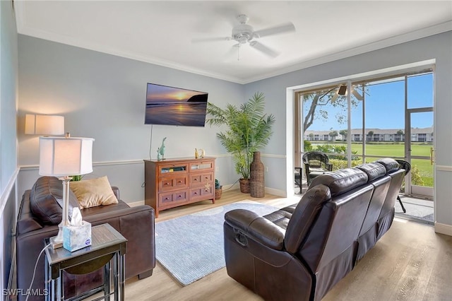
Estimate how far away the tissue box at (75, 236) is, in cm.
133.4
